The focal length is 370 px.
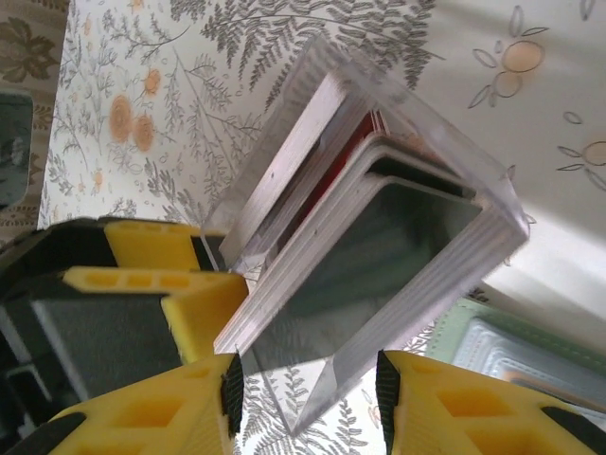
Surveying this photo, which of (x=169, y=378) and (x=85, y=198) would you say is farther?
(x=85, y=198)

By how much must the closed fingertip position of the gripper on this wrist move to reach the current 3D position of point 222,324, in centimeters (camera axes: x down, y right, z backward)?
(0.0, -3.2, -4.2)

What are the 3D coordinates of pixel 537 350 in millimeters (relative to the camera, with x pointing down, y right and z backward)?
(41, 77, -121)

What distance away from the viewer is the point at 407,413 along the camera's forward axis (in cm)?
7.0

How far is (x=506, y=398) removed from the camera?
65 millimetres

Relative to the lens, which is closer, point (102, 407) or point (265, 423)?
point (102, 407)

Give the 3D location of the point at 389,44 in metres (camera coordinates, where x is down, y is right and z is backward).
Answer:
(-0.081, 0.037, -0.162)

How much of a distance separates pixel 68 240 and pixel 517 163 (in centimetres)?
19.4

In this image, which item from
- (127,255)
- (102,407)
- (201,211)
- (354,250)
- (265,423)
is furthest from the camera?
(201,211)

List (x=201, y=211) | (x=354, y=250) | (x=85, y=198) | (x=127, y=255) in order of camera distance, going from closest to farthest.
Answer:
(x=354, y=250) < (x=127, y=255) < (x=201, y=211) < (x=85, y=198)

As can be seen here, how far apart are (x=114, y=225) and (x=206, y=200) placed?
7.4 centimetres

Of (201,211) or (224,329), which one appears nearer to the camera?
(224,329)

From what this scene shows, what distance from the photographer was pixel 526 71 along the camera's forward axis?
0.432ft

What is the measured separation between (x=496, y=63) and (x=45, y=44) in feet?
1.598

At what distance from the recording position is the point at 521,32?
0.132 m

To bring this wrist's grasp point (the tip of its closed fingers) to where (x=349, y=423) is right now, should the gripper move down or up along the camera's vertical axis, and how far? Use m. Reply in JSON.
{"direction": "down", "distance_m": 0.064}

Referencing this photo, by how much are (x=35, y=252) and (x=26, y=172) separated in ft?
0.103

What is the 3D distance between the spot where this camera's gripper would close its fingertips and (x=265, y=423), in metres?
0.159

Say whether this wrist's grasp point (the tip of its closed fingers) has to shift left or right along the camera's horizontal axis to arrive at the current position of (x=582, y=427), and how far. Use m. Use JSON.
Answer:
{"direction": "right", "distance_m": 0.042}

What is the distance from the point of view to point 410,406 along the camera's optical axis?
0.222ft

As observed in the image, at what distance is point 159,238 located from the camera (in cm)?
18.1

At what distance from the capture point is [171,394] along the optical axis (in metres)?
0.069

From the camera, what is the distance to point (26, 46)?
40.9 centimetres

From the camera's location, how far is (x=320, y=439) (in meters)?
0.200

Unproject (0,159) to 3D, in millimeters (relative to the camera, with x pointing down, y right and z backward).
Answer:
(-23, -102, -122)

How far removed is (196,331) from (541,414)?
99 mm

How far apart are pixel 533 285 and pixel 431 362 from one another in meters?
0.079
